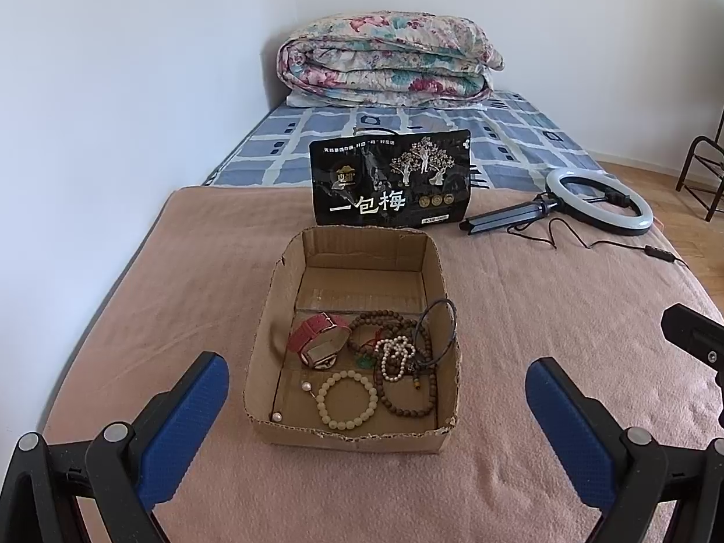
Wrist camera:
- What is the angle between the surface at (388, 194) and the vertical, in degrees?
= 15
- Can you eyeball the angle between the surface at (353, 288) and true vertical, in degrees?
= 86
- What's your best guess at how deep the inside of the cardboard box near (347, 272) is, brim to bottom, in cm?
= 6.0
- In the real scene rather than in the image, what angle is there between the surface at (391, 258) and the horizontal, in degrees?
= 82
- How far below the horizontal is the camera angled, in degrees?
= 42
